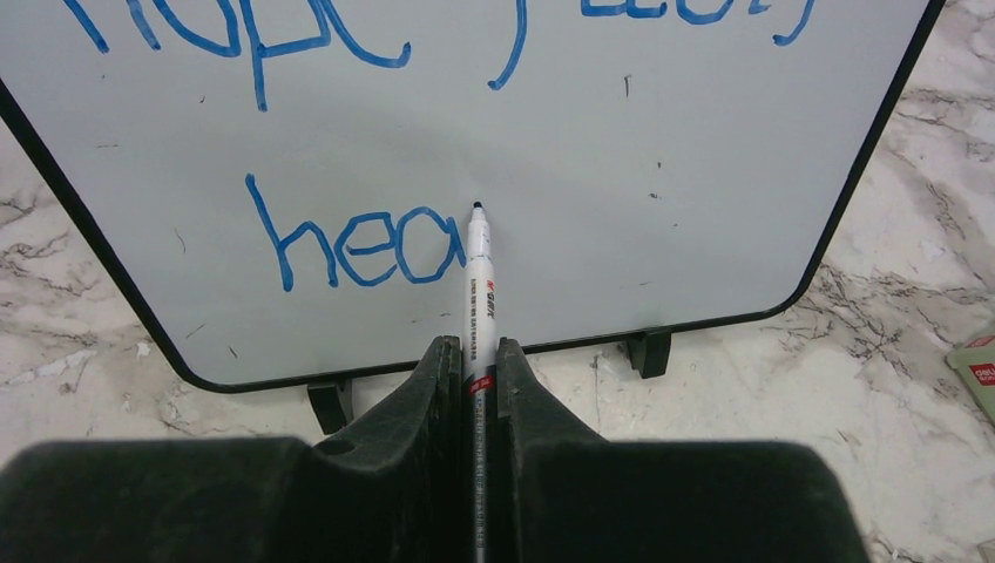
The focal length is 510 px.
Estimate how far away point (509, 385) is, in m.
0.099
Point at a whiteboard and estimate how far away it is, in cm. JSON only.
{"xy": [278, 135], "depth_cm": 16.4}
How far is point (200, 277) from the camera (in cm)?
19.6
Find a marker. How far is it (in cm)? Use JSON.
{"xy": [478, 395], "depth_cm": 9.7}
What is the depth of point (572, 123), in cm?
17.5
